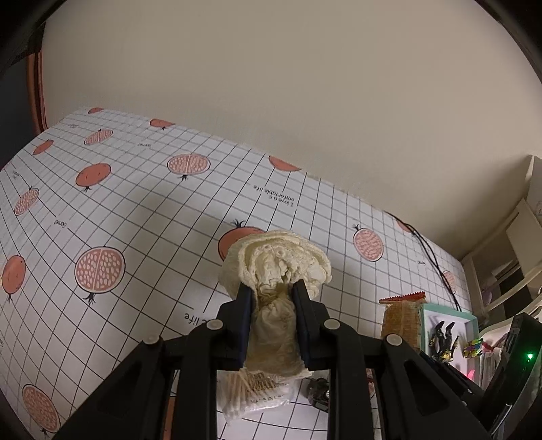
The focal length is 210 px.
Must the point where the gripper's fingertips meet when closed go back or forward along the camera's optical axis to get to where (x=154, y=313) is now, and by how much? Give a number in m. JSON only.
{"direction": "forward", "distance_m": 0.039}

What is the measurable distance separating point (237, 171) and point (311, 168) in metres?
0.187

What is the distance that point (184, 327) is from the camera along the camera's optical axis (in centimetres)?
17.2

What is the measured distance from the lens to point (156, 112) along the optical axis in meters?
0.422

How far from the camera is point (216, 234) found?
245mm

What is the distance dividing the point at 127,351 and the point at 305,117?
45.9 cm

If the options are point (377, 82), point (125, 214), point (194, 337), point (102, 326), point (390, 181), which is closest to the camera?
point (194, 337)

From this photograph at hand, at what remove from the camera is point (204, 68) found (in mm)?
327

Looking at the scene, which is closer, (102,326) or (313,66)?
(102,326)

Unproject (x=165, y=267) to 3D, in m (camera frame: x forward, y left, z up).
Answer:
(0.201, 0.111, -0.037)

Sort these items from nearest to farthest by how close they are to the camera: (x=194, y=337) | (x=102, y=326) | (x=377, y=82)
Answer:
(x=194, y=337)
(x=102, y=326)
(x=377, y=82)

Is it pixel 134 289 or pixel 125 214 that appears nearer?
pixel 134 289

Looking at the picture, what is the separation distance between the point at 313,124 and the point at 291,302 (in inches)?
14.88

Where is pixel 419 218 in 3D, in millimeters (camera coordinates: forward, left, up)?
(436, -384, 39)

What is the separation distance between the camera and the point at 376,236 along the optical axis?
330 mm

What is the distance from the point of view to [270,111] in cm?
37.4

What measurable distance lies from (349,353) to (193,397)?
0.169 feet

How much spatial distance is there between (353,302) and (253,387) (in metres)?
0.165

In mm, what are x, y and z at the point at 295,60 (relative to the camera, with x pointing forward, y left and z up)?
(286, -47, 320)

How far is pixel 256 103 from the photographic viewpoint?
0.368 m

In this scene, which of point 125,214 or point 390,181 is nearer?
point 125,214

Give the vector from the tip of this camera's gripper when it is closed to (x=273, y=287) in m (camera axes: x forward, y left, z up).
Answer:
(-0.021, -0.002, 0.005)

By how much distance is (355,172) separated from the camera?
416 mm

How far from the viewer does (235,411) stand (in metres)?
0.118

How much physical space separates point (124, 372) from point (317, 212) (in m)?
0.311

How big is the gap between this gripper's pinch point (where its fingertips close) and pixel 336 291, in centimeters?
14.4

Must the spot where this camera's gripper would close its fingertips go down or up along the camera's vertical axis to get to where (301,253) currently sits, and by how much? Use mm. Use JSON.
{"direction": "up", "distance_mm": 23}
